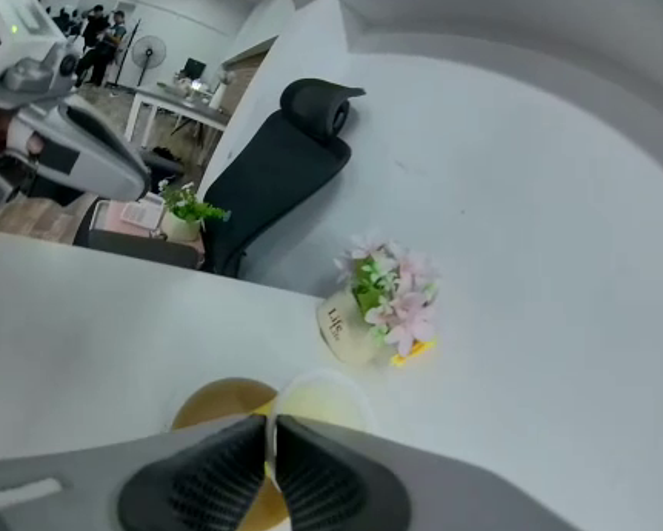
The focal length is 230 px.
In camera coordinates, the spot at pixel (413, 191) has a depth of 47.6 cm.
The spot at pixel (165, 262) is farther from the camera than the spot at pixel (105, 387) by 27.3 cm.
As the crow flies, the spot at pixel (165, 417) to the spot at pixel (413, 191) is 53.4 cm.
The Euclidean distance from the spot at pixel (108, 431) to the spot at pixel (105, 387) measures 4.0 cm.
